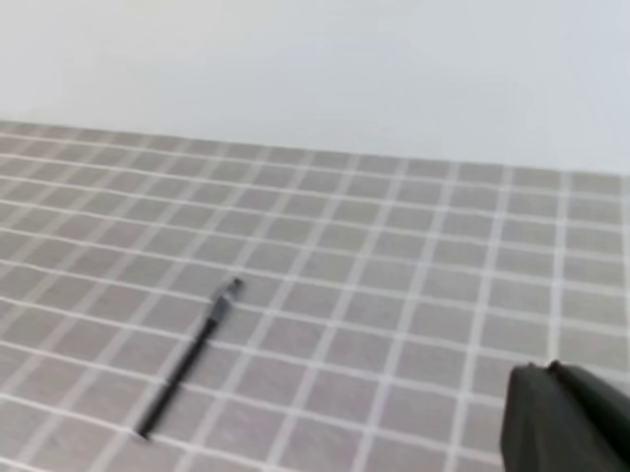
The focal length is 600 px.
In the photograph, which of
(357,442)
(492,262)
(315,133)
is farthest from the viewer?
(315,133)

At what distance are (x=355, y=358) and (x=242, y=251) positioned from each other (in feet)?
0.445

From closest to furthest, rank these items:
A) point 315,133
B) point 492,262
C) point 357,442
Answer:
1. point 357,442
2. point 492,262
3. point 315,133

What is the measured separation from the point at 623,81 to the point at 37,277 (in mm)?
467

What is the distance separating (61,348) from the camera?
0.393m

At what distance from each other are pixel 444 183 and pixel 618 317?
18.2 cm

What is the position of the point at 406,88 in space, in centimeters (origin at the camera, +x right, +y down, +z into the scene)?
(8.6, -14.1, 51.2)

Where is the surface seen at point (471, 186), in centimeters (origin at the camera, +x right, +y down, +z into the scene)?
(14.0, -5.7, 50.7)

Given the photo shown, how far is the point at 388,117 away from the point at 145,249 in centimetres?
24.1

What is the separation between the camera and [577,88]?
18.71 inches

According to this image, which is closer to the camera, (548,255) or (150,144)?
(548,255)

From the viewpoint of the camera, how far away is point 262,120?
0.571 metres

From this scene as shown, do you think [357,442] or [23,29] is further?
[23,29]

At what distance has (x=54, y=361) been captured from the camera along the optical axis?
1.263 feet

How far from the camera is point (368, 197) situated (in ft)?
1.655

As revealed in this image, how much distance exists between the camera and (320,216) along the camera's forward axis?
0.487 metres

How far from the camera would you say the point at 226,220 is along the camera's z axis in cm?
49.2

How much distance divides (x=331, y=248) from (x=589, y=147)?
236mm

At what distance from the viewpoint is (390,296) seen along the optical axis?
41.2cm

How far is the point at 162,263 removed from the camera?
455mm

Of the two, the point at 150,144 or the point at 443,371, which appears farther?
the point at 150,144

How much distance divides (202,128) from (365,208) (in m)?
0.204

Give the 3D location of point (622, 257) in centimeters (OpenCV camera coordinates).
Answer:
(22.5, 0.3, 42.9)
